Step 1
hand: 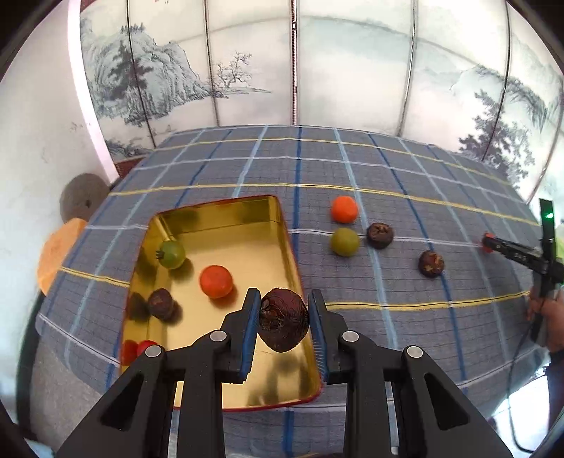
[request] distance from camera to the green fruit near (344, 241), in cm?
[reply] 25.0
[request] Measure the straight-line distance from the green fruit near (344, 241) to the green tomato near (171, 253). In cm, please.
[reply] 20.9
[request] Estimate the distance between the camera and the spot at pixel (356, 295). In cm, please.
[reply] 23.0
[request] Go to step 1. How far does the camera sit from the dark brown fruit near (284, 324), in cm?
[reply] 10.7
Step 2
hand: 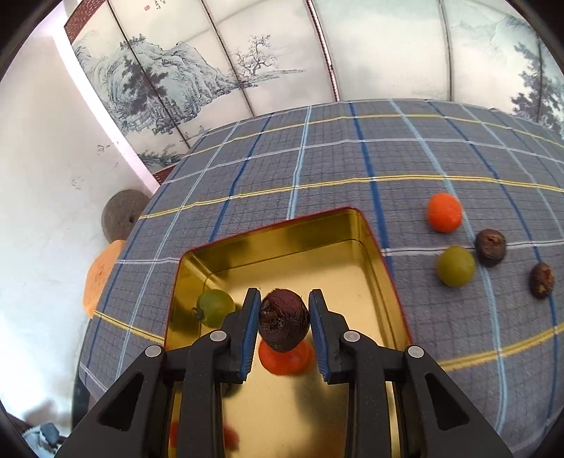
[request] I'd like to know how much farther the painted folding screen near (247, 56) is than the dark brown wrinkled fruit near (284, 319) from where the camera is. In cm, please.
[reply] 60.3
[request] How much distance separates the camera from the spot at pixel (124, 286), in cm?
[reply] 27.8
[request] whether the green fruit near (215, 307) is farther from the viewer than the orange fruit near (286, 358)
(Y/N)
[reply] Y
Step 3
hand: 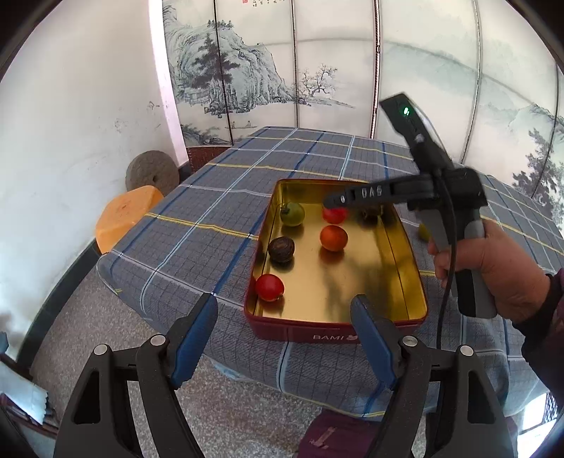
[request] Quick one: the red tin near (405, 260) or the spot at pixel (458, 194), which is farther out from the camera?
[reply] red tin near (405, 260)
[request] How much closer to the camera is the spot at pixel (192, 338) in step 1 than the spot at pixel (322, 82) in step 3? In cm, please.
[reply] 70.6
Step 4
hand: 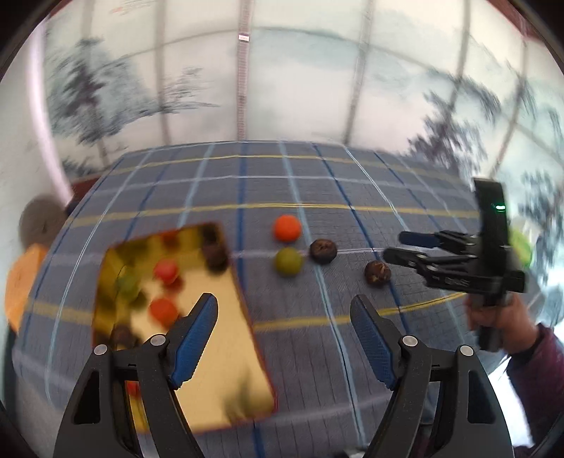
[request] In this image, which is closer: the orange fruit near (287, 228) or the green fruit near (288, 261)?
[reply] green fruit
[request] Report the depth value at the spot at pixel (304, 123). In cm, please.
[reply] 87.5
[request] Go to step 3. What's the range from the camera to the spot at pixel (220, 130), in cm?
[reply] 139.1
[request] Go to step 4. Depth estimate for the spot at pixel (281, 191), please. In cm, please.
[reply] 42.2
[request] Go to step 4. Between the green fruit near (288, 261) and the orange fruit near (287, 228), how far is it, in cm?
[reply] 6.0
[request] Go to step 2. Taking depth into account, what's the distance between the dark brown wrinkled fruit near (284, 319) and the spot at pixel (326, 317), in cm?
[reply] 2.6
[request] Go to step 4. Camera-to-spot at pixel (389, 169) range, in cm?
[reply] 56.4
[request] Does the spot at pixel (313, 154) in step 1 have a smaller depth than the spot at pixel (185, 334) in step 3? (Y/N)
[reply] N
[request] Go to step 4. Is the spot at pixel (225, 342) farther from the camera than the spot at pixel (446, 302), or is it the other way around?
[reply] spot at pixel (446, 302)
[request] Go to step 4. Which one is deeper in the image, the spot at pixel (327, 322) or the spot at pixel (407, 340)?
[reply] spot at pixel (327, 322)
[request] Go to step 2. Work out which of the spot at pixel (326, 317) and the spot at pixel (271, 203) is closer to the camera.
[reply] spot at pixel (326, 317)
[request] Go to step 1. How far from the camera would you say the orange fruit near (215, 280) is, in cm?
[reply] 21.6
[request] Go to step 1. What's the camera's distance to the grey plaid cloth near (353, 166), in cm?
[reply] 42.2
